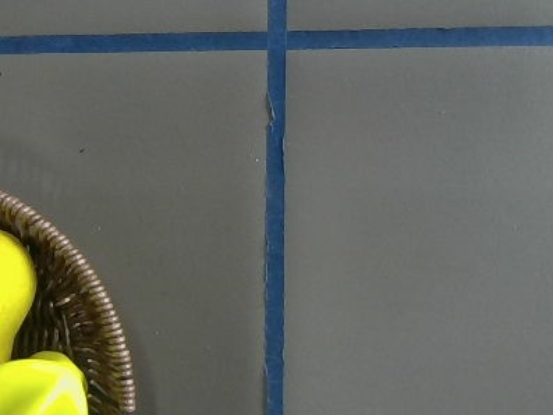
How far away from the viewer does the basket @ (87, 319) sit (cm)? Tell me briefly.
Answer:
The depth of the basket @ (87, 319) is 34.0 centimeters.
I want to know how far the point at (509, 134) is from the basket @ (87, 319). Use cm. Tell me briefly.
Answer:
The point at (509, 134) and the basket @ (87, 319) are 24.1 centimeters apart.
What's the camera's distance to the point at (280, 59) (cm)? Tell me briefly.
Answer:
The estimated depth of the point at (280, 59) from the camera is 34.5 centimeters.
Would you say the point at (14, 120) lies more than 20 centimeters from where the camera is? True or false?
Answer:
True
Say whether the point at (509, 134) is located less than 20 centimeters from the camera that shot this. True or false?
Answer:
False
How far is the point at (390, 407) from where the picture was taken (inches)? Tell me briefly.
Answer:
Looking through the camera, the point at (390, 407) is about 13.9 inches away.
